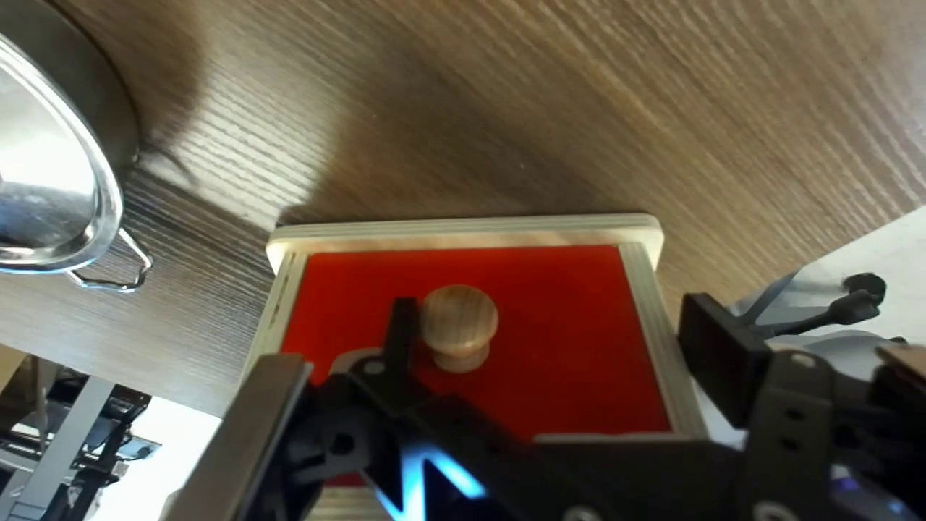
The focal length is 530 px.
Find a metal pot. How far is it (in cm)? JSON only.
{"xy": [69, 129], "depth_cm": 14.6}
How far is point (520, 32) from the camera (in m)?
0.152
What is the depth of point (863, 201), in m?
0.187
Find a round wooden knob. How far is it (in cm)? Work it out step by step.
Position in the image: (458, 308)
Endpoints: (459, 285), (459, 372)
Size in pixels = 372 - 285 = 87 px
Physical size: about 2.6 cm
Distance = focal length * physical size / size in pixels = 530 * 2.6 / 87 = 15.8 cm
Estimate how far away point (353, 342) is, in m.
0.172
